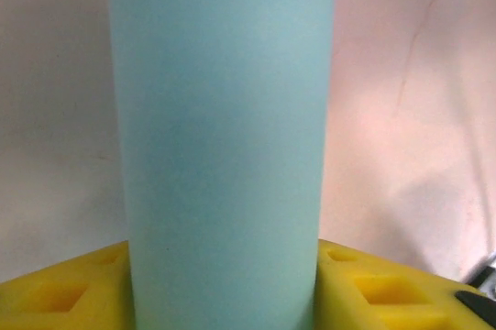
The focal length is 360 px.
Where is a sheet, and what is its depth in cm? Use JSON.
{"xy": [221, 115], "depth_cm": 5.4}
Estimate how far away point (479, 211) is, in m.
0.38
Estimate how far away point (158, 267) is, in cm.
6.3
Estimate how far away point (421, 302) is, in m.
0.06
